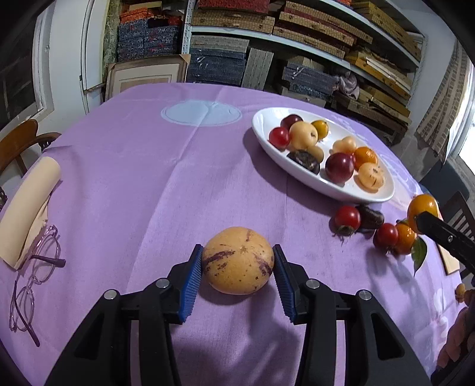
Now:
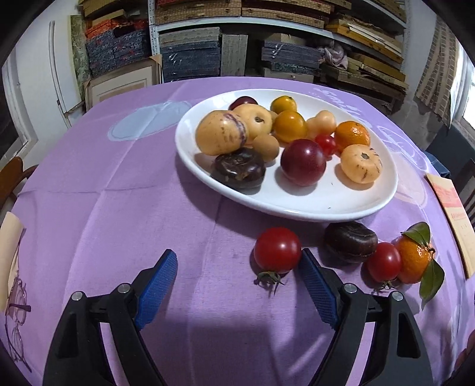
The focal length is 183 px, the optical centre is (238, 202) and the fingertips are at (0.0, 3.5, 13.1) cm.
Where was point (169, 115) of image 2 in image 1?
[223, 113]
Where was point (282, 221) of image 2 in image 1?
[331, 200]
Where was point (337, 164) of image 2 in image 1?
[355, 174]
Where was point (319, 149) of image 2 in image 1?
[351, 161]
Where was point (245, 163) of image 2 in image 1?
[309, 160]
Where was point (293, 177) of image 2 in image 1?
[334, 175]
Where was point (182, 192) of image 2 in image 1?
[257, 173]
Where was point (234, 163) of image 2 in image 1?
[303, 158]
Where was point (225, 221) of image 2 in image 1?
[292, 196]
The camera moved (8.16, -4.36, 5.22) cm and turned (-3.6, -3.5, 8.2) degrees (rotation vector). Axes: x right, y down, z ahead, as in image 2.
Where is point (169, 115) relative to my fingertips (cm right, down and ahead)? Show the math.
Match in image 1: (223, 113)
Lens distortion: too large to triangulate
Depth by eye ≈ 27.9 cm
Right of the camera ≈ -12.1 cm
Down from the camera ≈ -15.4 cm
Offset = (right, down, depth) − fingertips = (-12.1, -15.4, 27.9) − (0.0, 3.5, 13.1) = (-12.1, -18.9, 14.8) cm
Between the fingers? no
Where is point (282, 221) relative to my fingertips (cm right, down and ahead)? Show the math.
Match in image 1: (331, 200)
Lens distortion: too large to triangulate
Depth by eye ≈ 14.5 cm
Right of the camera = (x − centre x) × depth / focal length = (282 − 238) × 14.5 / 183 = 3.5 cm
Down from the camera = (y − centre y) × depth / focal length = (221 − 202) × 14.5 / 183 = 1.5 cm
Offset = (right, down, depth) − fingertips = (3.5, 1.5, 14.5) − (0.0, 3.5, 13.1) = (3.5, -2.0, 1.4) cm
Between the fingers? no
